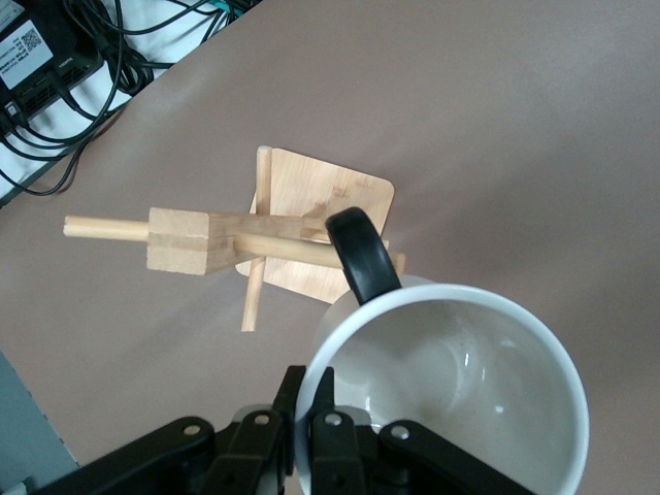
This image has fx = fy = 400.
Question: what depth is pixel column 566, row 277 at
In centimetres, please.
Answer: Estimated at 46.4cm.

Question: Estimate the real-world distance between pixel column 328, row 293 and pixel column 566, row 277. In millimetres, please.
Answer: That's roughly 281mm.

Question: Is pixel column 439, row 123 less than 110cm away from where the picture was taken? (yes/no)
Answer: yes

